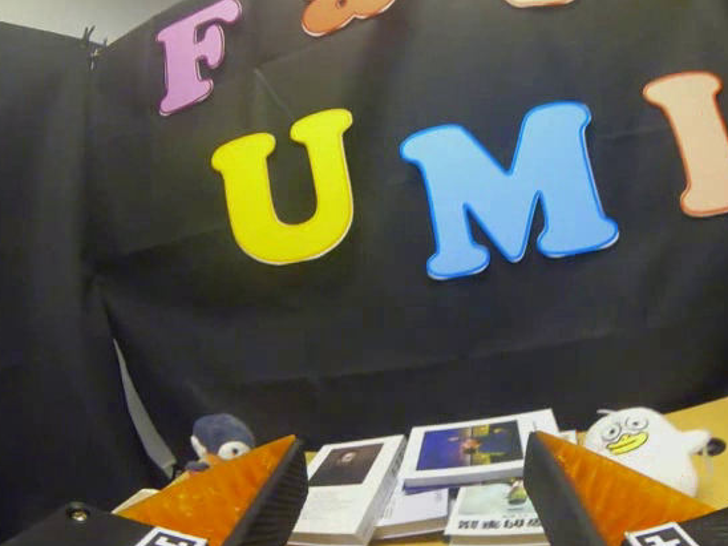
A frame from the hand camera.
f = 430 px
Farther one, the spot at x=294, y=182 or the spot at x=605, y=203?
The more distant is the spot at x=294, y=182.

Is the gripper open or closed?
The gripper is open.

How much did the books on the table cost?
Can't tell from the photo.

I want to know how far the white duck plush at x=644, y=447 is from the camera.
It's about 14.4 inches away.

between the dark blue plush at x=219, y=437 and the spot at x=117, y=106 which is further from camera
the spot at x=117, y=106

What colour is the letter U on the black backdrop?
The letter U is yellow.

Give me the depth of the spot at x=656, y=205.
Approximately 24.5 inches.

